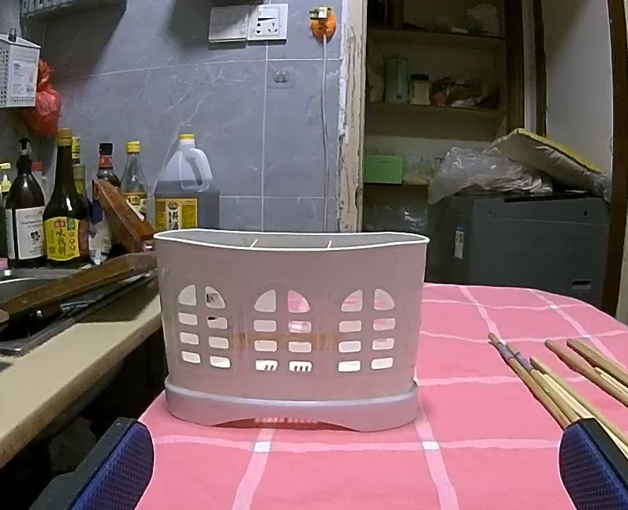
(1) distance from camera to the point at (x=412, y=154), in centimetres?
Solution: 228 cm
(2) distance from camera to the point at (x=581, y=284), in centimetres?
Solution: 137 cm
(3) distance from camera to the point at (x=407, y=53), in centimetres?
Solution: 219 cm
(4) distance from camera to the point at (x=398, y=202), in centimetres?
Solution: 224 cm
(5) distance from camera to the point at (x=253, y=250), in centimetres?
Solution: 29 cm
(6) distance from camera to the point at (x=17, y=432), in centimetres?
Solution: 28 cm
